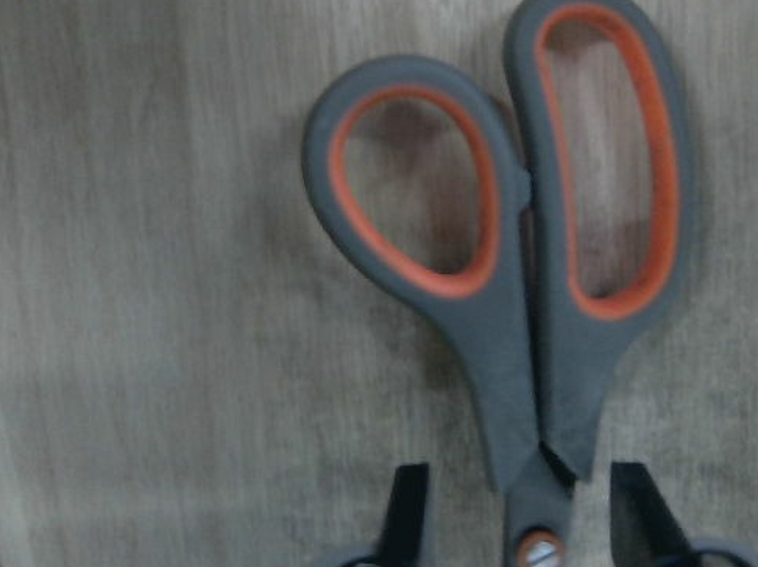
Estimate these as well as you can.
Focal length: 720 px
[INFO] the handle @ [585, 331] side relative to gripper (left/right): right
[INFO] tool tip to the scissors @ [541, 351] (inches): 1.4
